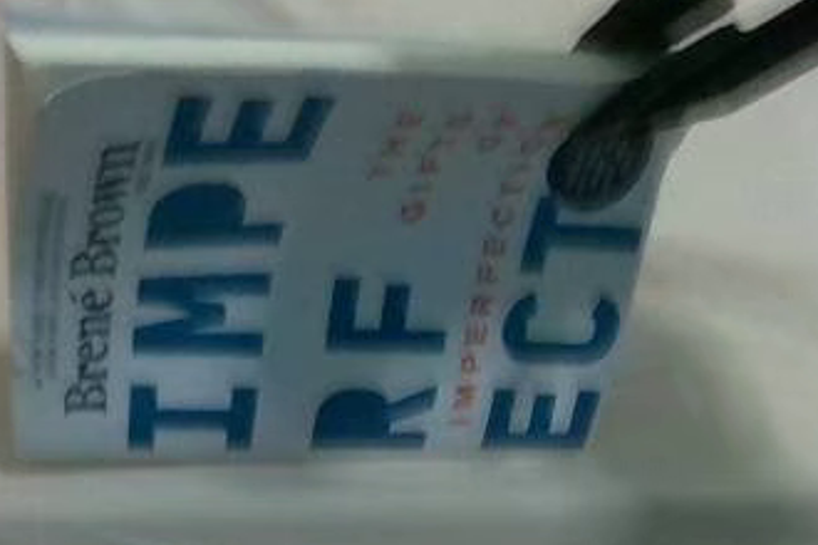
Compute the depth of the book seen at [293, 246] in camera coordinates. 0.282 m
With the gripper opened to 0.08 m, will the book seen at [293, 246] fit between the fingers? No
